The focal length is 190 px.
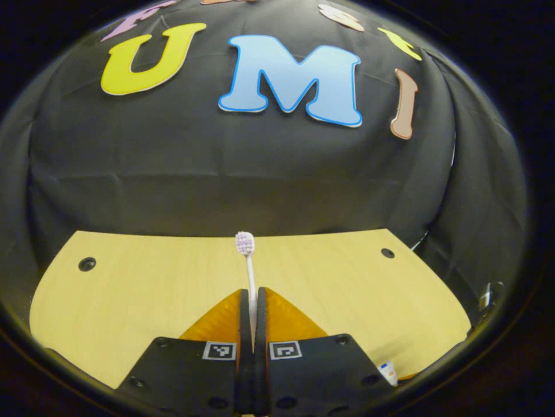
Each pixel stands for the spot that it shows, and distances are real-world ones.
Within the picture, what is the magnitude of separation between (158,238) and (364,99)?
808mm

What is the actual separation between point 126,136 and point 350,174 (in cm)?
66.3

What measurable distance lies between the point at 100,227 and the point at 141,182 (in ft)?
0.866

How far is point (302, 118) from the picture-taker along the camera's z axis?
1.442 feet

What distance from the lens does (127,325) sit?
0.182 m

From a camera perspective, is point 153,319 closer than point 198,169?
Yes

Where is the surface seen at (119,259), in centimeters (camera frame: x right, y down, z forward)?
(-39.5, 14.7, 32.4)

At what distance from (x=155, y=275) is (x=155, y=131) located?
0.398 metres

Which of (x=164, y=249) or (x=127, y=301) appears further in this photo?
(x=164, y=249)

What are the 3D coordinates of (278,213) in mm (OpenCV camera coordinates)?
(3, 16, 537)

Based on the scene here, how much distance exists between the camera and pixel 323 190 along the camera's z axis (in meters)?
0.548

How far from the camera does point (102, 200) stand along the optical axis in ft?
1.196

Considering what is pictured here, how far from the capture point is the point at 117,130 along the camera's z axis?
30.2 cm

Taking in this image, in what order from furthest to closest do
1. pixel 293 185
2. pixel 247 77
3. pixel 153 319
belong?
pixel 293 185
pixel 247 77
pixel 153 319

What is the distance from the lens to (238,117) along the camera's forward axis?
39.6 cm

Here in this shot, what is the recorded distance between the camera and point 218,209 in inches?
18.90

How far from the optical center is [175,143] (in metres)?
0.378

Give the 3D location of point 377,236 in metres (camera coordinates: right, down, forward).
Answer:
(0.406, 0.121, 0.656)

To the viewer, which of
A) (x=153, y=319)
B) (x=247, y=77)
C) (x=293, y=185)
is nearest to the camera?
(x=153, y=319)

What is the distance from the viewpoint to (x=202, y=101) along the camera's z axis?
348 millimetres

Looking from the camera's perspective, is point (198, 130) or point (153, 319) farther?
point (198, 130)

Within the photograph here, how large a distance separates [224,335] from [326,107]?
56.6cm

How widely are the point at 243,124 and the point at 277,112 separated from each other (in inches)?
3.70
